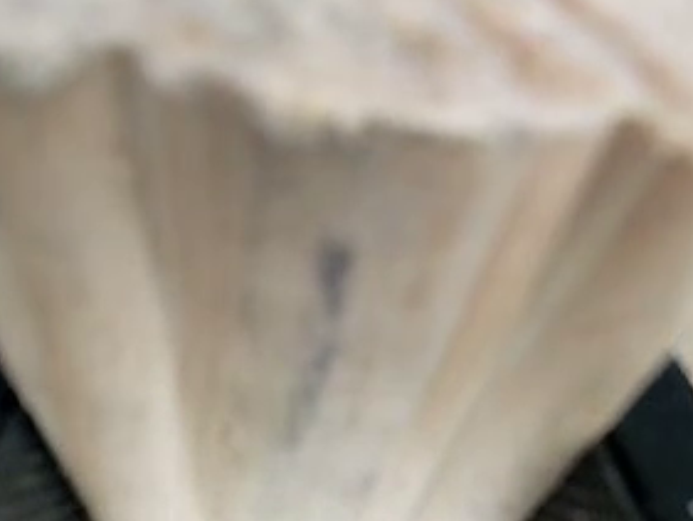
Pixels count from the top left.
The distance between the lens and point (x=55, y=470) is 6.1 cm.
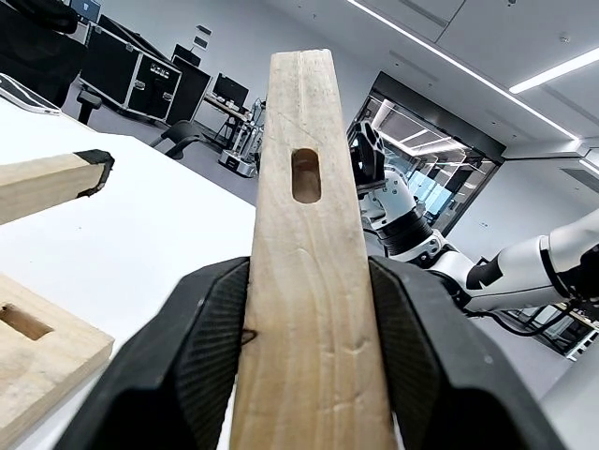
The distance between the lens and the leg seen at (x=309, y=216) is 9.9 cm.
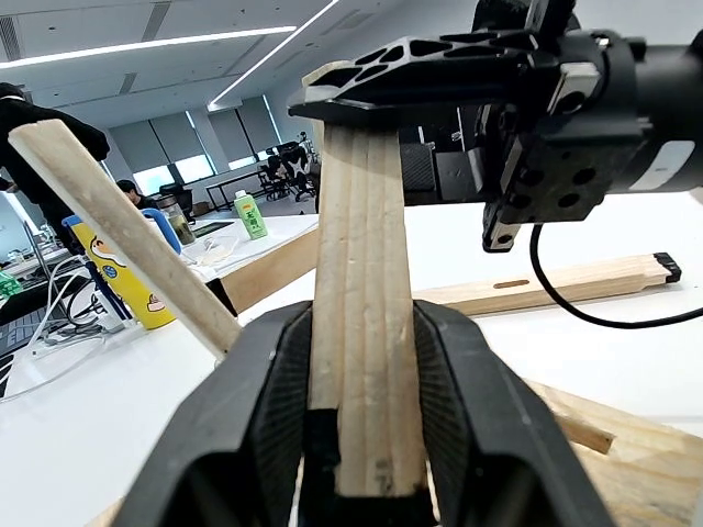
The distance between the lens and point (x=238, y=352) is 6.6 cm.
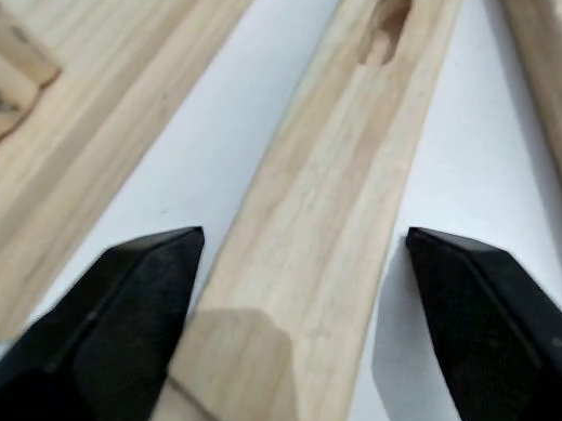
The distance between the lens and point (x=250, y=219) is 8.3 cm.
